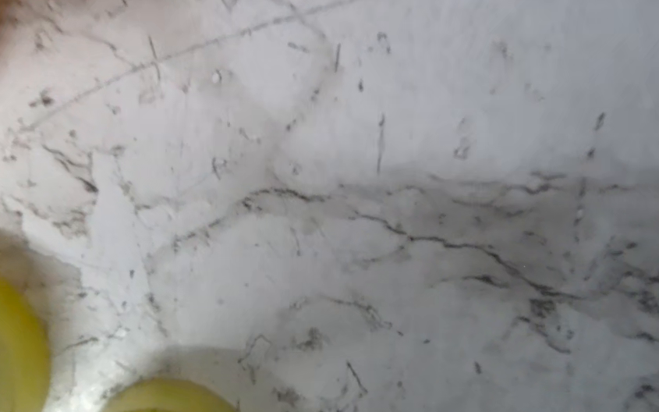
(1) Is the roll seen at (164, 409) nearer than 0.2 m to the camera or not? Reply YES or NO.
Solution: YES
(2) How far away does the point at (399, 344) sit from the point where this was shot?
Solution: I'd estimate 0.127 m.
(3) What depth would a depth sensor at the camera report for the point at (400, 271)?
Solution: 0.127 m or so.
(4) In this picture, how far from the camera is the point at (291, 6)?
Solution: Approximately 0.122 m.
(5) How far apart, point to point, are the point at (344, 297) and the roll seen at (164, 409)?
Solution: roughly 0.047 m
